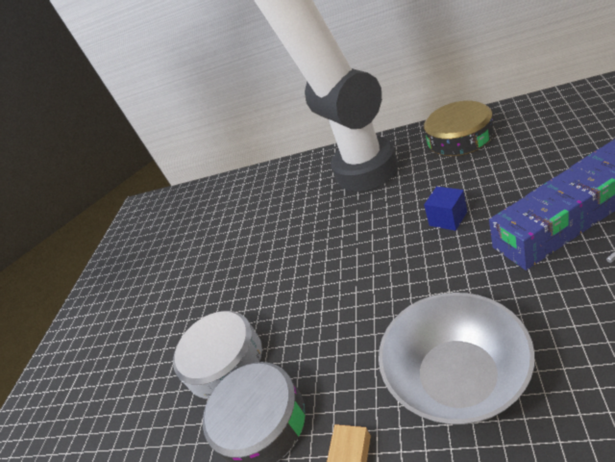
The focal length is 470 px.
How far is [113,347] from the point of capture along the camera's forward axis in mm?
564

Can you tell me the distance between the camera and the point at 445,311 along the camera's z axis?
0.415m

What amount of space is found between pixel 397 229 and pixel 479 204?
95 millimetres

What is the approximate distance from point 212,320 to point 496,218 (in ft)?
0.982

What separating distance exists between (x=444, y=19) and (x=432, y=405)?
2.012ft

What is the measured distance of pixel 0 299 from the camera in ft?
8.008

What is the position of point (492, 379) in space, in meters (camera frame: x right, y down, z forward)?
(0.147, 0.118, 0.375)

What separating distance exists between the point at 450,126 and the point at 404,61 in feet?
0.818

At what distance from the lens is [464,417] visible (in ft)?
1.147

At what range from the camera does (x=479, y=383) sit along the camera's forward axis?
14.80 inches

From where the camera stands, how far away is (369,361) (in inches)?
16.94

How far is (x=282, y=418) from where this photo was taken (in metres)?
0.379

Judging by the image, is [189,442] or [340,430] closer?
[340,430]

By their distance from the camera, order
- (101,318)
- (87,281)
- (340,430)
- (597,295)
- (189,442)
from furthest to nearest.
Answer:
1. (87,281)
2. (101,318)
3. (189,442)
4. (597,295)
5. (340,430)

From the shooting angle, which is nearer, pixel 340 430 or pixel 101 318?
pixel 340 430

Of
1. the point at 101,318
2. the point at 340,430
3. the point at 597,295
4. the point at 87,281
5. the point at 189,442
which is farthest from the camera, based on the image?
the point at 87,281

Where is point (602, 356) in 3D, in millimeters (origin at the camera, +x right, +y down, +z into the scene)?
(227, 96, 363)

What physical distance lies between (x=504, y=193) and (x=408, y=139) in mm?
189

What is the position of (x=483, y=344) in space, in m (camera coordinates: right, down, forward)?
(0.149, 0.095, 0.397)

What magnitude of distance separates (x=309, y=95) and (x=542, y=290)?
0.340 metres

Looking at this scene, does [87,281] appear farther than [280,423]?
Yes

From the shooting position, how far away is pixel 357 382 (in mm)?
418

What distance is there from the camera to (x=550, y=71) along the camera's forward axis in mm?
786
